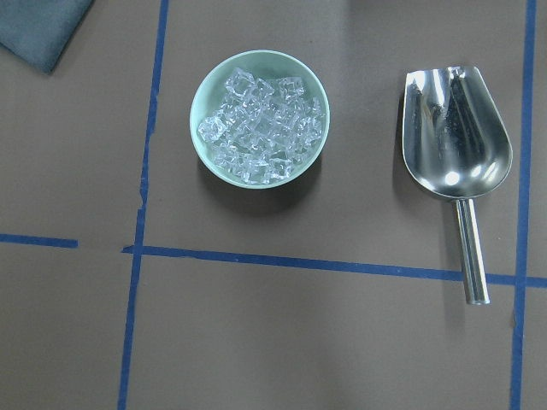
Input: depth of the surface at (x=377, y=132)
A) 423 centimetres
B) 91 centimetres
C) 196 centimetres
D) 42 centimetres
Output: D
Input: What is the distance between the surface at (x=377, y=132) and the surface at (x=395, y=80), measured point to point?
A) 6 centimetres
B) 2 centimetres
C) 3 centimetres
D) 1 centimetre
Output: A
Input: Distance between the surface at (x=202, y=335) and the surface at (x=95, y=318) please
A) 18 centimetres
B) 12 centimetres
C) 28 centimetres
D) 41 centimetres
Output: B
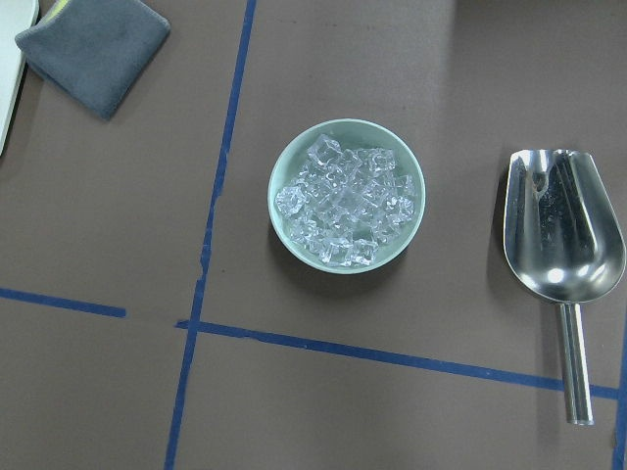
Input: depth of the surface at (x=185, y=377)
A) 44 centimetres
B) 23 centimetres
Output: A
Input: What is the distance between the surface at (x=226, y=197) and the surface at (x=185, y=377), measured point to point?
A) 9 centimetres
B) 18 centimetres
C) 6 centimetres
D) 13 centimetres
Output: B
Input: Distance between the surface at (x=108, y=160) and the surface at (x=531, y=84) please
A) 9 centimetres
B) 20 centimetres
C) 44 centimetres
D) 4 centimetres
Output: C
